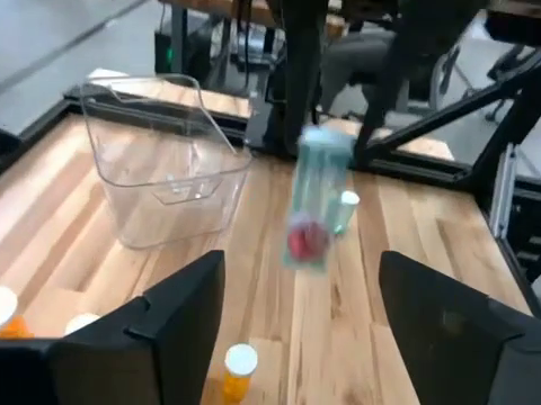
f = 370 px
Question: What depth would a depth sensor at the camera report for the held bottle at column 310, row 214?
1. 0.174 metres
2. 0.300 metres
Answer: 1

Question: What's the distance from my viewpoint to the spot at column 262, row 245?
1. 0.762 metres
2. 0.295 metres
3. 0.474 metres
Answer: 3

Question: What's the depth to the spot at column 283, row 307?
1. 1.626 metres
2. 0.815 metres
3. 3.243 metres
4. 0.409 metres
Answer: 4

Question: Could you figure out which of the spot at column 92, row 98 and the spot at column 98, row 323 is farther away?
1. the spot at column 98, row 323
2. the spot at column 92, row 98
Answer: 2

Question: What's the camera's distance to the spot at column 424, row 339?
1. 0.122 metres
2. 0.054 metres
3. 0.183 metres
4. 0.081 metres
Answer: 4

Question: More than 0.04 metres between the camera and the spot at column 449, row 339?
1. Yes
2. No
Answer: 1

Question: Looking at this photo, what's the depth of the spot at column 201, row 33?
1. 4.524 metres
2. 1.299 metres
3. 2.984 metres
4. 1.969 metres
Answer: 4

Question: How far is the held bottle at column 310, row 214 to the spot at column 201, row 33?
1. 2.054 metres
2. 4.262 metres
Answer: 1

